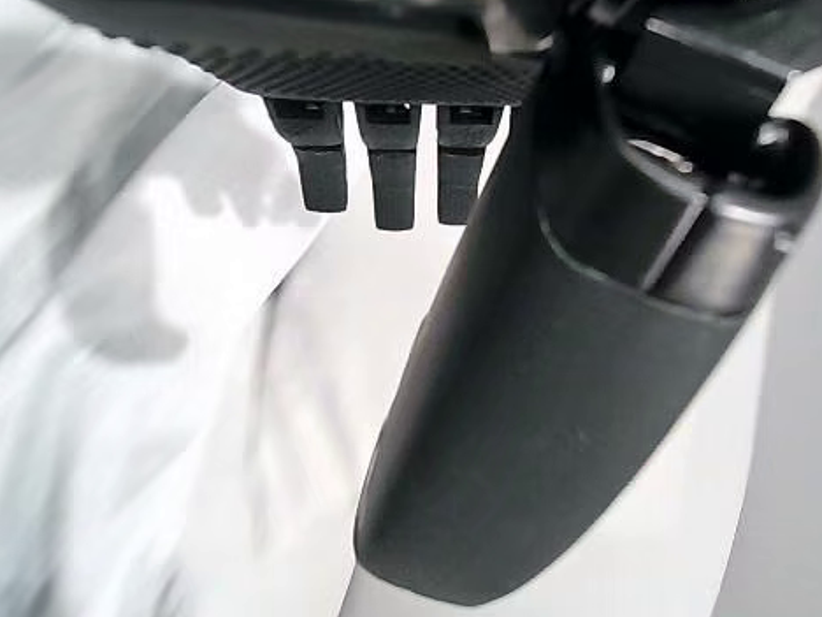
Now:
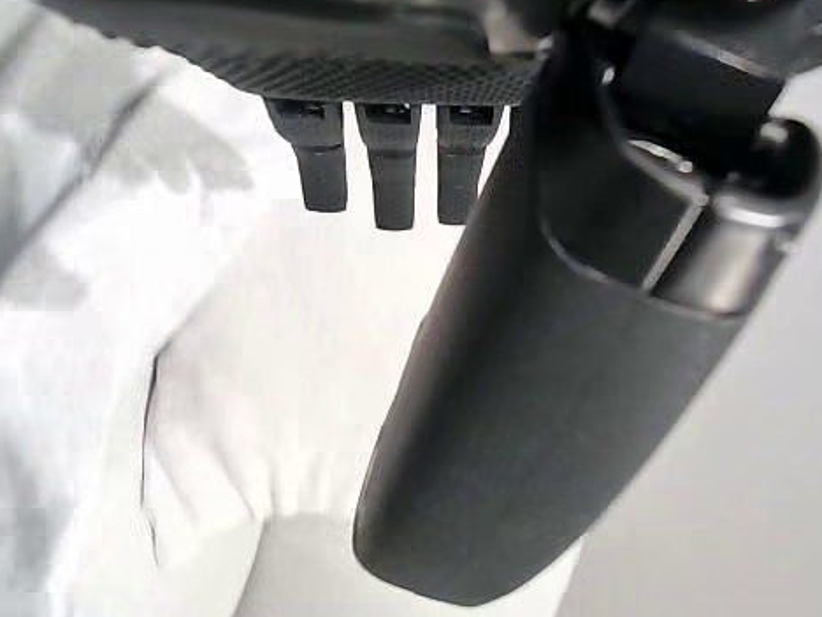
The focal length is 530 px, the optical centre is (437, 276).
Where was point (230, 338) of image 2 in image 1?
[333, 264]
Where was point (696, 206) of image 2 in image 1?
on the gripper
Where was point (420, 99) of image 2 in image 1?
on the gripper
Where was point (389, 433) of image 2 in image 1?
on the gripper
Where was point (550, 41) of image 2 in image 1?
on the gripper
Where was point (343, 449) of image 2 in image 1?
hidden
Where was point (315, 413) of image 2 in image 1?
hidden
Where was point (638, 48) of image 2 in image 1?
on the gripper
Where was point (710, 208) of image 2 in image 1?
on the gripper
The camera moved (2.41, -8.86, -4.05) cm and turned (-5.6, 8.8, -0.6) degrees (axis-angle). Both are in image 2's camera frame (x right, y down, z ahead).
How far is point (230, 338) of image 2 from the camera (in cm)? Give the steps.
In image 1: (333, 264)
Lens distortion: small
Corrected for the turn = (333, 264) rotated by (5.6, -8.8, 0.6) degrees = (244, 209)
Disparity in y = 209 - 338 = -129 px
Pixels from centre = 209 - 276 = -67 px
Depth = (focal length * move down - pixels from centre * move ahead) / disparity = (530 * (-8.86) - (-67) * (-4.05)) / (-129) = (-4695.8 - 271.35) / (-129) = -4967.15 / (-129) = 38.5 cm
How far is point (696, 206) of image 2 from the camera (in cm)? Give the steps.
In image 1: it moves with the camera, so can't triangulate
Depth by eye ~ 4.4 cm
